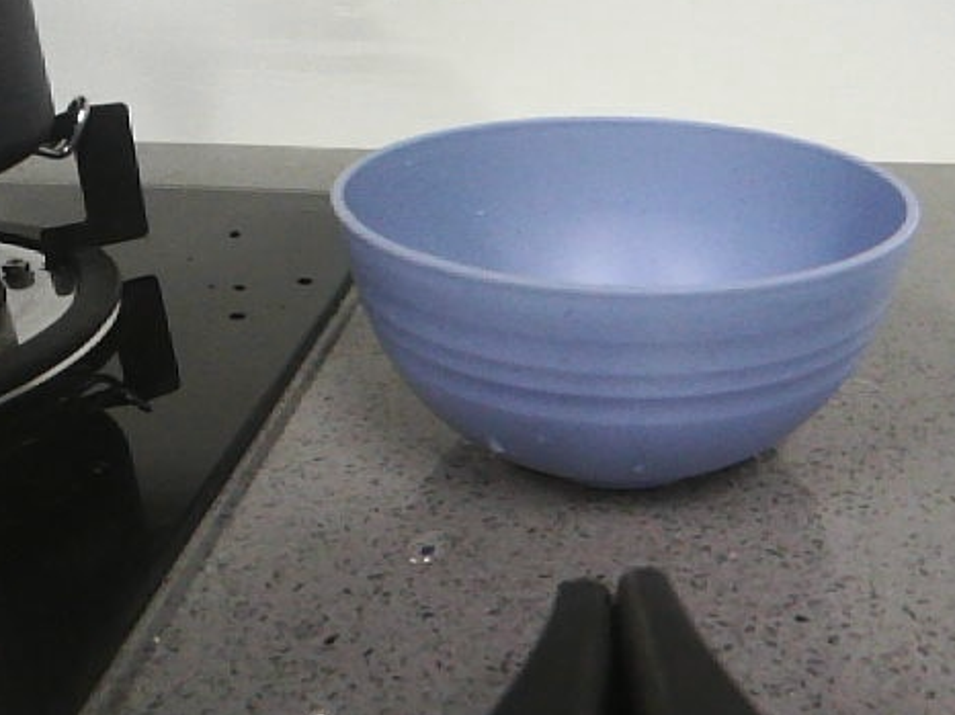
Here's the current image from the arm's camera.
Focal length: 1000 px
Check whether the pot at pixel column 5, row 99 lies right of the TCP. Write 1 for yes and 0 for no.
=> 0
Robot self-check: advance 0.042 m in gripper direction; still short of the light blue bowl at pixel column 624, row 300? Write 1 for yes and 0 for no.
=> 1
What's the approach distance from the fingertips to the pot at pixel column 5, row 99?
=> 0.191 m
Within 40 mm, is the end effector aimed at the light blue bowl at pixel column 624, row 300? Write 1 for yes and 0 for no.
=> 1
